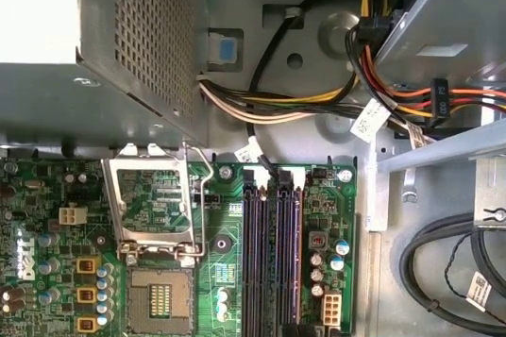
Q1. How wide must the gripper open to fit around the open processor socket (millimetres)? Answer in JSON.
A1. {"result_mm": 40}

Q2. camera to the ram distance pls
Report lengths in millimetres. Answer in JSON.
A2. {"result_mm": 201}

